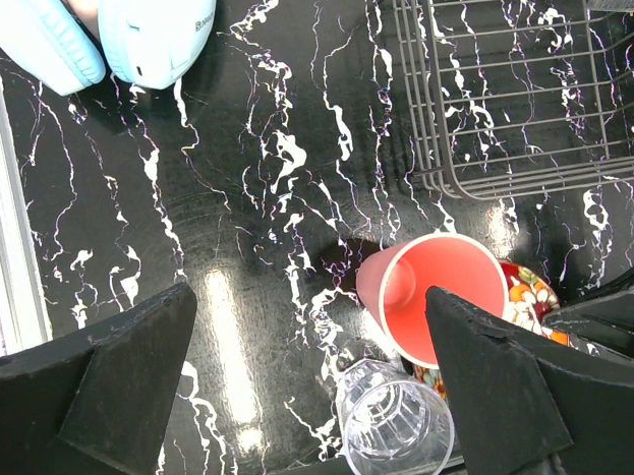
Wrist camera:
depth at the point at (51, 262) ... 34 centimeters
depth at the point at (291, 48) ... 37 centimeters
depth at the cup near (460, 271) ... 29 centimeters
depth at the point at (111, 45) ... 28 centimeters
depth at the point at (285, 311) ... 37 centimeters
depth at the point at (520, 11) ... 40 centimeters
